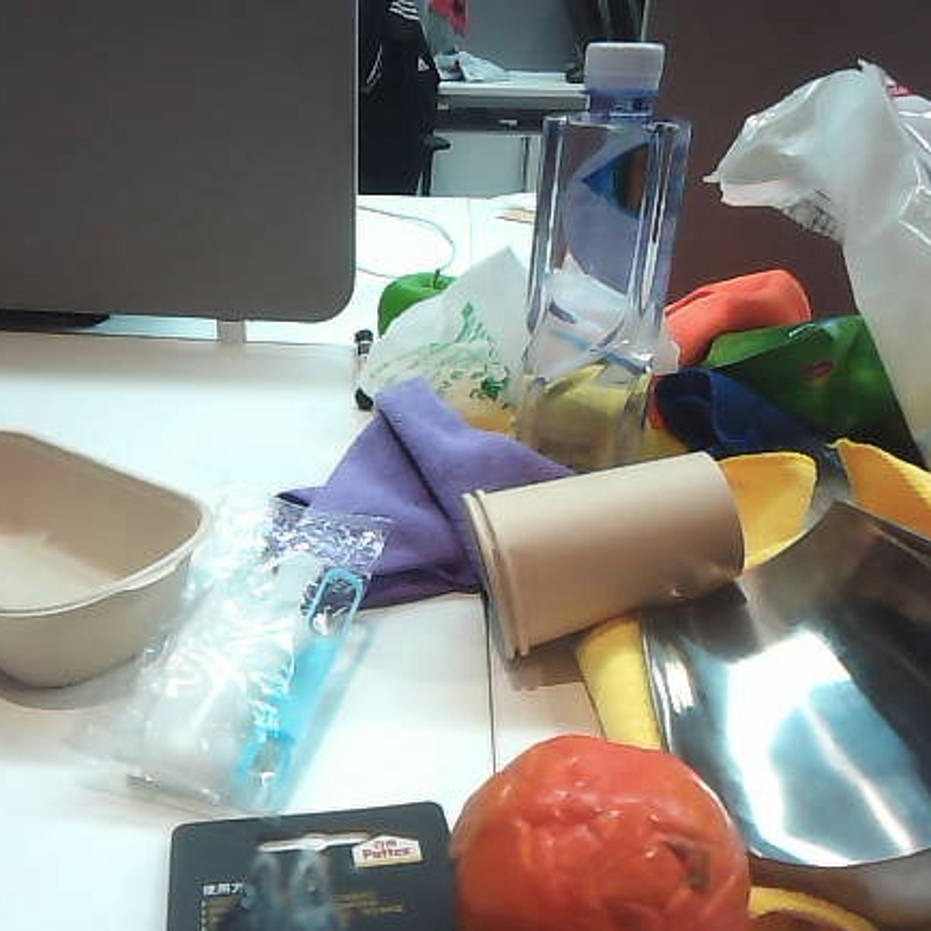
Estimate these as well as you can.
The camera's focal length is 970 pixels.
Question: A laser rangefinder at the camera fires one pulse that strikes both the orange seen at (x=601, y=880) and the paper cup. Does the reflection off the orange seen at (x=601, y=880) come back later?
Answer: no

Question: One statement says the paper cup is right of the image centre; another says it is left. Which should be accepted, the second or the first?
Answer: the first

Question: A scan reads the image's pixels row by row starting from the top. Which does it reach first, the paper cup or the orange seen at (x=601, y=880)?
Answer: the paper cup

